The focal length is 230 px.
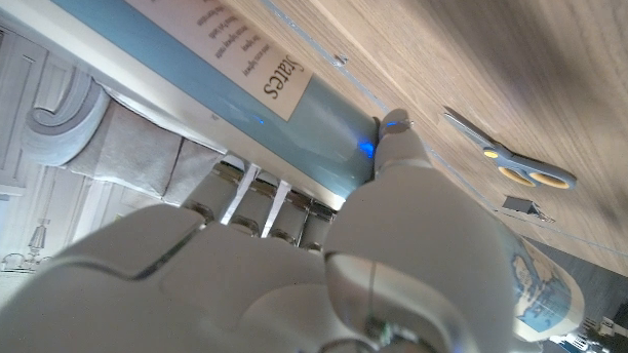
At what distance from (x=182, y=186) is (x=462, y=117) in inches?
23.65

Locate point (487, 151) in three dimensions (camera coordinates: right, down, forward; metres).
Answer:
(0.252, -0.033, 0.329)

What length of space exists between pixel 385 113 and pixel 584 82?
11.39 inches

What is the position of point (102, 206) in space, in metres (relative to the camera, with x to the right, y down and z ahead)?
(-0.499, 0.067, 0.541)

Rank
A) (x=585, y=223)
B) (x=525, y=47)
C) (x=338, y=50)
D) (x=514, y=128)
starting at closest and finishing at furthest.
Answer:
(x=525, y=47) < (x=514, y=128) < (x=338, y=50) < (x=585, y=223)

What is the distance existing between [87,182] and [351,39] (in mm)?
626

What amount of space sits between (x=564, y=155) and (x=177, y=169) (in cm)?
70.8

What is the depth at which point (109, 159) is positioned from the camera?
52.8 cm

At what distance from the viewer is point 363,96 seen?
1.437 feet

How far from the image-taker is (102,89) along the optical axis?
48.9 centimetres

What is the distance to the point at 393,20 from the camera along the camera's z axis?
22.9cm

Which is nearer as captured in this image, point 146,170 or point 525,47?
point 525,47

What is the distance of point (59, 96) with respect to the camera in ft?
1.500

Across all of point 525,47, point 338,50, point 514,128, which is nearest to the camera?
point 525,47

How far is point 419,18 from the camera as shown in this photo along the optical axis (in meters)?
0.212

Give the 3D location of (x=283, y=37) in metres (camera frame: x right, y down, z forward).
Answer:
(-0.051, -0.217, 0.396)

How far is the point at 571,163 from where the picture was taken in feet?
0.910

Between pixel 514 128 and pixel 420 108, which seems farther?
pixel 420 108

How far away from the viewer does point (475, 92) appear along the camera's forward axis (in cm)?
25.8

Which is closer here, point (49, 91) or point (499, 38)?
point (499, 38)

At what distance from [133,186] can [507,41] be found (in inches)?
27.79

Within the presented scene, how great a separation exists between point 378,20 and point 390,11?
1.9 cm

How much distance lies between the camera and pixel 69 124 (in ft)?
1.568
